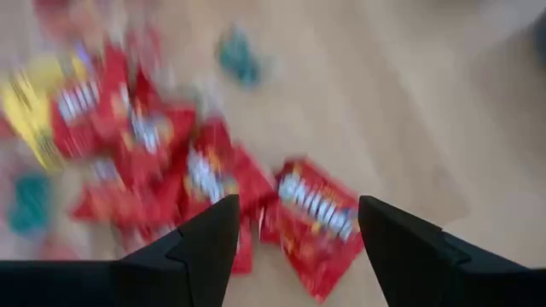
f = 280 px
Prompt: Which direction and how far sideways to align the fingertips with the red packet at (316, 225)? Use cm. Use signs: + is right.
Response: 1.6

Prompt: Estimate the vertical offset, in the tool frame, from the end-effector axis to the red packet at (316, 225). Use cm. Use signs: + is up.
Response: -4.8

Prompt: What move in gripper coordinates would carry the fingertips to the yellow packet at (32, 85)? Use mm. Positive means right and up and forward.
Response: -196, 33, 119

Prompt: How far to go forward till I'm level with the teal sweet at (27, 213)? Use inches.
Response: 2.8

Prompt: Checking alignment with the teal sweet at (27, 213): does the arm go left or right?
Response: left

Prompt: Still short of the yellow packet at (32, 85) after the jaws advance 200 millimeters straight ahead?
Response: no

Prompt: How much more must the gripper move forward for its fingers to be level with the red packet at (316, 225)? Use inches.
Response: 2.2

